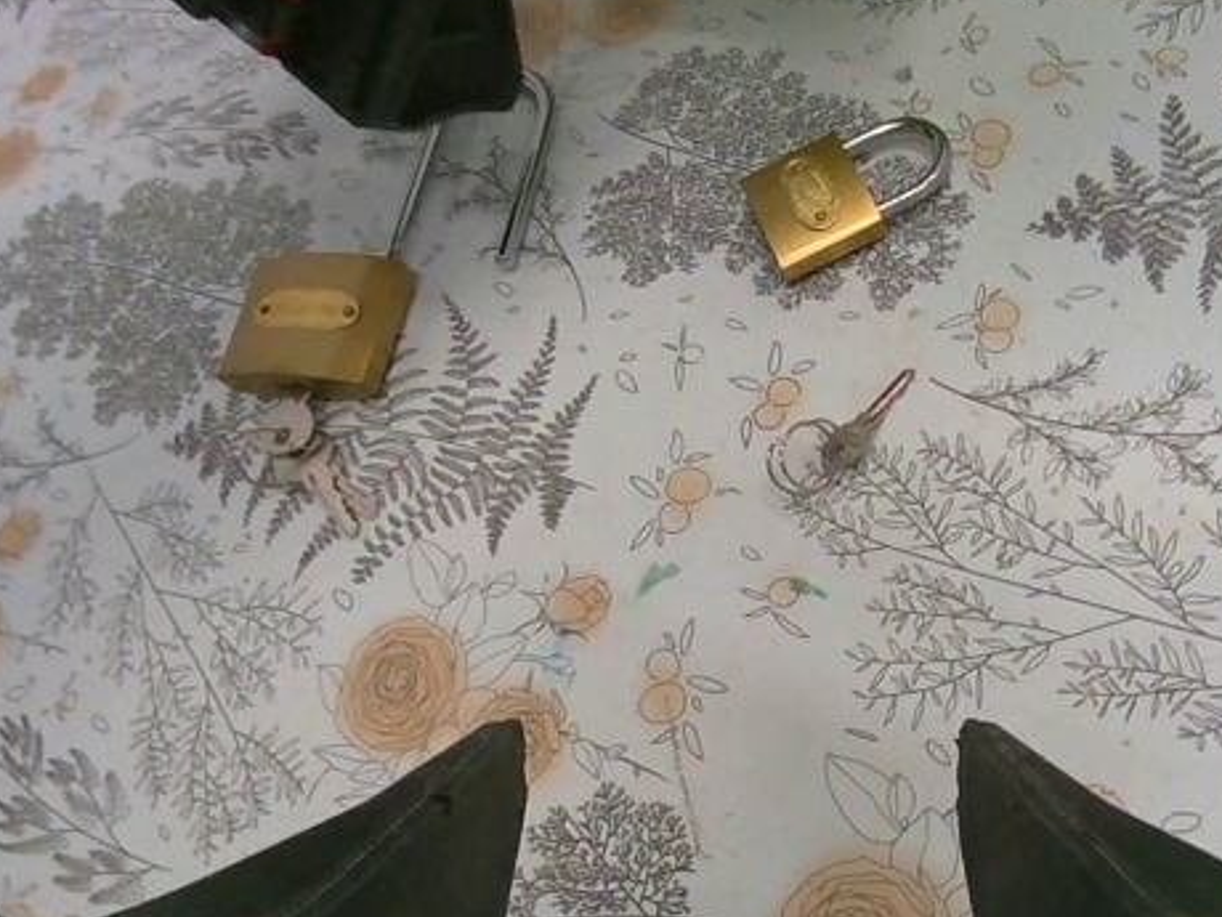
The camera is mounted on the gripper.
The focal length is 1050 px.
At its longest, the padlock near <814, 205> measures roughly 0.059 m.
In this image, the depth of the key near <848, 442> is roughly 0.274 m.
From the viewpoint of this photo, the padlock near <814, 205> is 0.289 m away.
